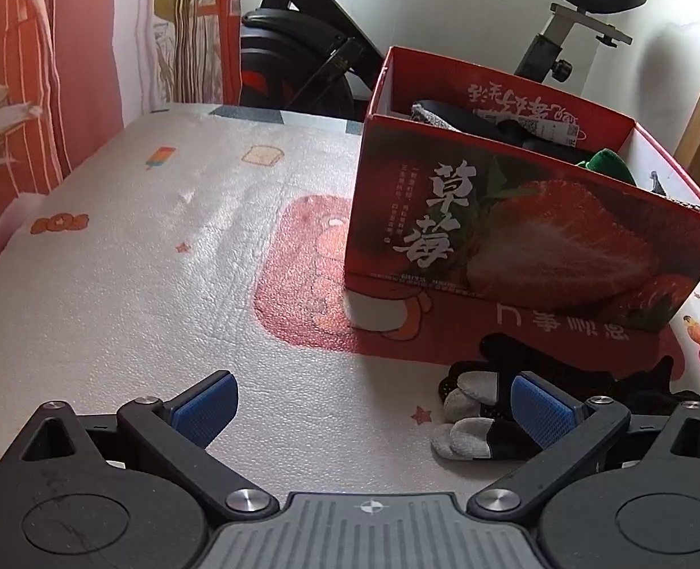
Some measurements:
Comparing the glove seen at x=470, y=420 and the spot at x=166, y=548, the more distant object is the glove seen at x=470, y=420.
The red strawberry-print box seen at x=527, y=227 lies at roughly 272 mm from the camera.
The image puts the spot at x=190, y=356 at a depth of 256 mm.
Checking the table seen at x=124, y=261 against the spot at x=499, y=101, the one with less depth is the table seen at x=124, y=261.
